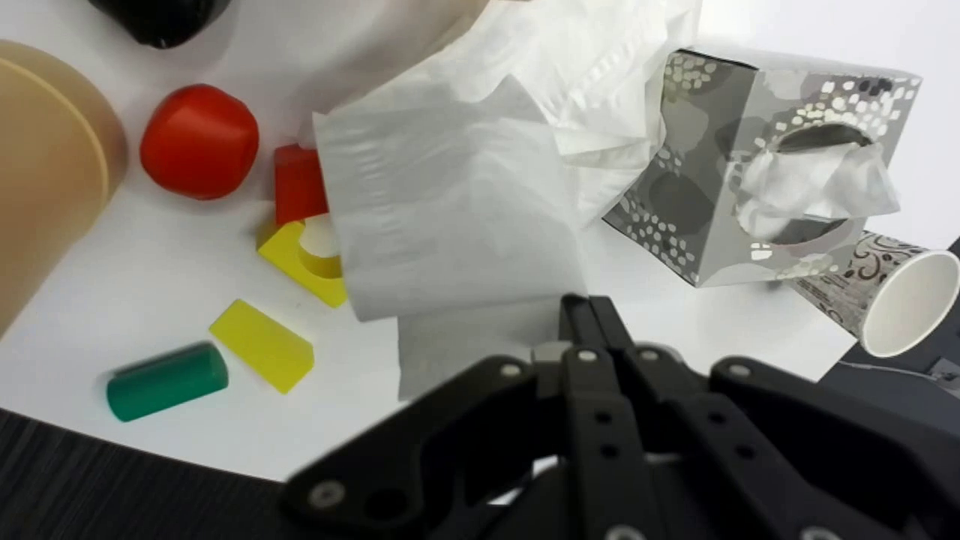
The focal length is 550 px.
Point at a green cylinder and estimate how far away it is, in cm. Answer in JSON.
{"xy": [167, 380], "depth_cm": 33.1}
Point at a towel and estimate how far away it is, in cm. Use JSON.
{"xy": [451, 211], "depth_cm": 16.9}
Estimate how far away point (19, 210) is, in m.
0.181
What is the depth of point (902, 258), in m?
0.377
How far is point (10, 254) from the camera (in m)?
0.173
